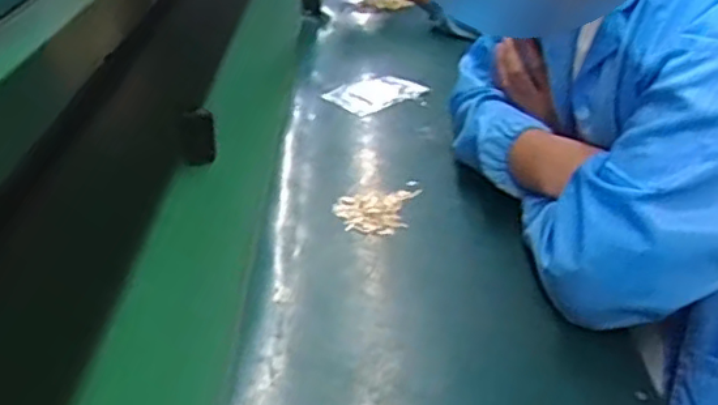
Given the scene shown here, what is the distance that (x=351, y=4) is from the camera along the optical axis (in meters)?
1.638

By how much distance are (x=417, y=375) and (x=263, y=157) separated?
106.1 centimetres

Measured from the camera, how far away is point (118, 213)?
93.5cm

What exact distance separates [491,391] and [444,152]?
429 mm

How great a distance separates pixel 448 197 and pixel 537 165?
14.4 centimetres

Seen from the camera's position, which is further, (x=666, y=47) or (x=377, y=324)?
(x=377, y=324)

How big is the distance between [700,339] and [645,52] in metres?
0.289

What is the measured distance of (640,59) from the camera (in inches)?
24.69

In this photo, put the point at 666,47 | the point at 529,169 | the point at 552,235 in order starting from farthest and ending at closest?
1. the point at 529,169
2. the point at 552,235
3. the point at 666,47

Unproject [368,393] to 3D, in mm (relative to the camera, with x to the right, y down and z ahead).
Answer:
(8, 159, 630)

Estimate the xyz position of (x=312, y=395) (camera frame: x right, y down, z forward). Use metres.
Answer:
(-0.038, 0.159, 0.626)

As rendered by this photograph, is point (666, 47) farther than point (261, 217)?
No

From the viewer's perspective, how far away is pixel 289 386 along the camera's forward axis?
2.073ft

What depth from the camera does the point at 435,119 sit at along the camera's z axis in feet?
3.640

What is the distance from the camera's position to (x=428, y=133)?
1.073m

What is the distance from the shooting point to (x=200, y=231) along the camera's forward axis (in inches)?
32.47

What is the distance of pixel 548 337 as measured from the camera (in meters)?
0.720

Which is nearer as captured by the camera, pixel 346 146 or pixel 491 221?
pixel 491 221

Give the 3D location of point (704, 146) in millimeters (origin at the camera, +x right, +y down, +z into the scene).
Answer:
(267, -43, 585)

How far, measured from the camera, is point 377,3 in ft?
5.279

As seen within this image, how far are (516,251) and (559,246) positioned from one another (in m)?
0.169

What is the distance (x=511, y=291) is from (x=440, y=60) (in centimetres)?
62.8

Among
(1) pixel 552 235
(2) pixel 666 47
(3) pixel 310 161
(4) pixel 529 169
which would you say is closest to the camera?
(2) pixel 666 47
